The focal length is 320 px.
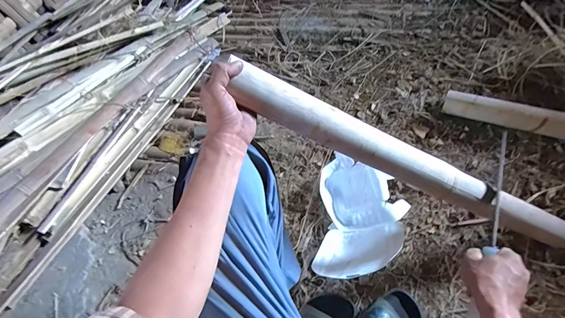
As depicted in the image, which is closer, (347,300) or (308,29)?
(347,300)

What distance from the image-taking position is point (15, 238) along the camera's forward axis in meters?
0.976

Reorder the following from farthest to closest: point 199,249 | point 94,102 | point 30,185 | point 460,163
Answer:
point 94,102 > point 30,185 > point 460,163 > point 199,249

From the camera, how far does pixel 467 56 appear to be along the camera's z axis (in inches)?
44.36

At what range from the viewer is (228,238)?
467mm

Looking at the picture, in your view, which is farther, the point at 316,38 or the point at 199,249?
the point at 316,38

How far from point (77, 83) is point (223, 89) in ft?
3.285

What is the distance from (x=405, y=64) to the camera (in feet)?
3.793

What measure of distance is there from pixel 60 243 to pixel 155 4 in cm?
108.9

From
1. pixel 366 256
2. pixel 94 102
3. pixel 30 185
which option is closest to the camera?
pixel 366 256

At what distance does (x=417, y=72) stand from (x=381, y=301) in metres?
0.799

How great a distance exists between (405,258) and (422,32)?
36.72 inches

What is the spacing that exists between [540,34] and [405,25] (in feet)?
1.472

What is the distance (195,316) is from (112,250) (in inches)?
27.22

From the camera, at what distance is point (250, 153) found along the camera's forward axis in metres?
0.497

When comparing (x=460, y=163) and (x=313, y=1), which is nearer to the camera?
(x=460, y=163)

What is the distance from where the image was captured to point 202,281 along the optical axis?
0.423 m

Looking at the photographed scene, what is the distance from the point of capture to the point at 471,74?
1057 mm

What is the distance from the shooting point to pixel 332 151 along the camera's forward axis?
0.987 m

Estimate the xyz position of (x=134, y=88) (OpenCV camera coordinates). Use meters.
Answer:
(-0.539, -0.257, 1.160)

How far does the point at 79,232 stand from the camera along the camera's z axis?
39.36 inches

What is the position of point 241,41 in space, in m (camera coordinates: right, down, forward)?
(-0.179, -0.514, 1.387)

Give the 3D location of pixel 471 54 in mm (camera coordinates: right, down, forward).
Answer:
(670, -370, 1124)
